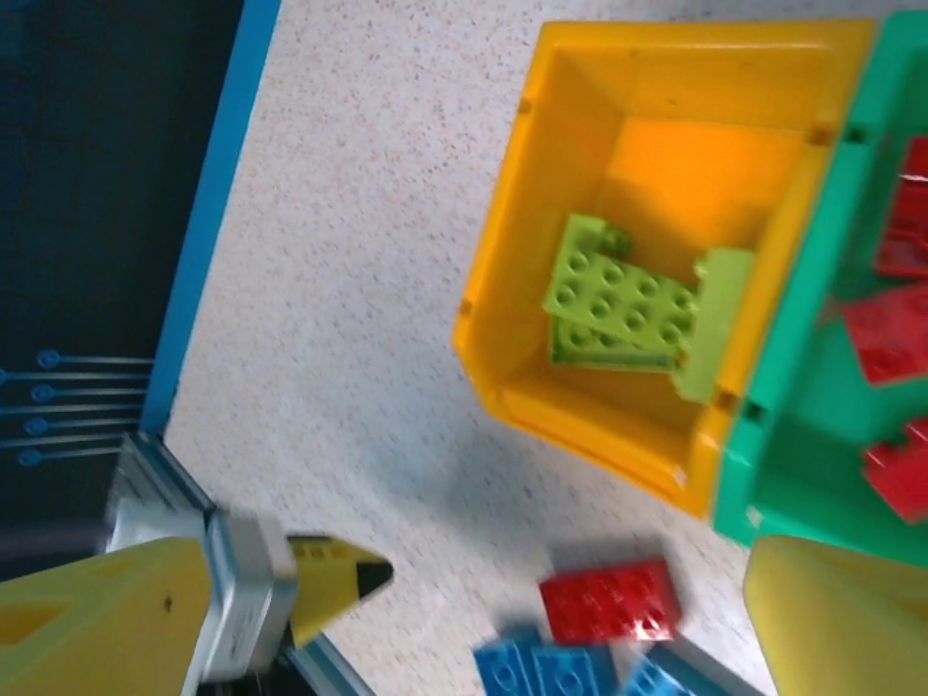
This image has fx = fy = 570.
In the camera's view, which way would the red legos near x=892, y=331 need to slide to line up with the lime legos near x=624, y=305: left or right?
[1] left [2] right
1
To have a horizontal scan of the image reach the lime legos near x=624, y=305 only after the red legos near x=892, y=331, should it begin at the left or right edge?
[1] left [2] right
2
